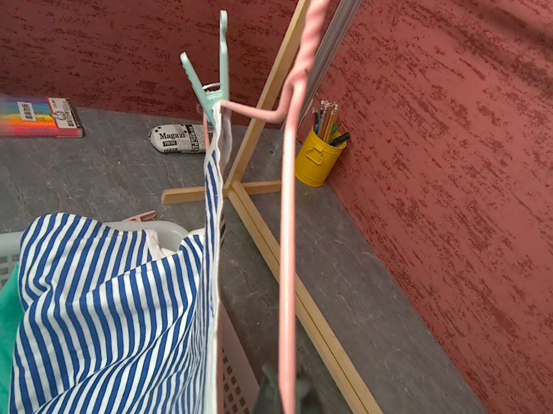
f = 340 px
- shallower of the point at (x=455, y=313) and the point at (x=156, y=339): the point at (x=156, y=339)
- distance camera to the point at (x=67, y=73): 68 cm
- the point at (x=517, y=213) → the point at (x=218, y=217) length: 58 cm
